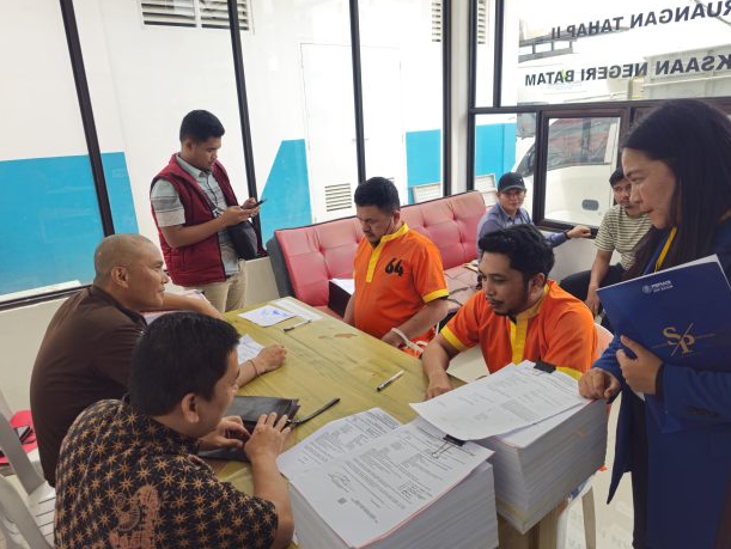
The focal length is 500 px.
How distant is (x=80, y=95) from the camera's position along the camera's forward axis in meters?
2.90

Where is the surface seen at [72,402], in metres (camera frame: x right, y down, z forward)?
(-0.76, 0.33, 1.32)

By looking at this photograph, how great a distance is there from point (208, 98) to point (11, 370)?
1982 millimetres

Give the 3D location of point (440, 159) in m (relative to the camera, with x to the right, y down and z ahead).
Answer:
(0.70, -1.07, 4.69)

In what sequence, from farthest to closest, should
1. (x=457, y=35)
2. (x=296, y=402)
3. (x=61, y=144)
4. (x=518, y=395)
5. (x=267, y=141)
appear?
(x=457, y=35) > (x=267, y=141) > (x=61, y=144) > (x=296, y=402) > (x=518, y=395)

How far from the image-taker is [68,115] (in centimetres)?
291

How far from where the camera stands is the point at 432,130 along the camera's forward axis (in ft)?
14.9

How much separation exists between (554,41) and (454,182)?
1.42 metres

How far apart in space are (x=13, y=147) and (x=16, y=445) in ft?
6.34

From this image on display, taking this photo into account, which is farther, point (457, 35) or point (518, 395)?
point (457, 35)

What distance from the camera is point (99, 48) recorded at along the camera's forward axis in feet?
9.57

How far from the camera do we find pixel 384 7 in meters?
3.96

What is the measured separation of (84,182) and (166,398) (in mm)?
2611

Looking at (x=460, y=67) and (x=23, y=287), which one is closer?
(x=23, y=287)

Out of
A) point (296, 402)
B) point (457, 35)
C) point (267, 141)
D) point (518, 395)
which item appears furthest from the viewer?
point (457, 35)

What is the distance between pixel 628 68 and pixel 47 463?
402cm

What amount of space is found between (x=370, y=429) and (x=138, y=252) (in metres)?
0.84

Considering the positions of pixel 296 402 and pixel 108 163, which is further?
pixel 108 163

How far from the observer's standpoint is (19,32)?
2.70 meters

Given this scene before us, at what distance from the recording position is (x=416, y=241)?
2.13 metres

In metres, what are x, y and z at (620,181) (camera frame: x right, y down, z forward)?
(1.46, -0.53, 2.86)

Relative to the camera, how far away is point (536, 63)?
412cm

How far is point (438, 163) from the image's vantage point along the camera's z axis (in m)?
4.68
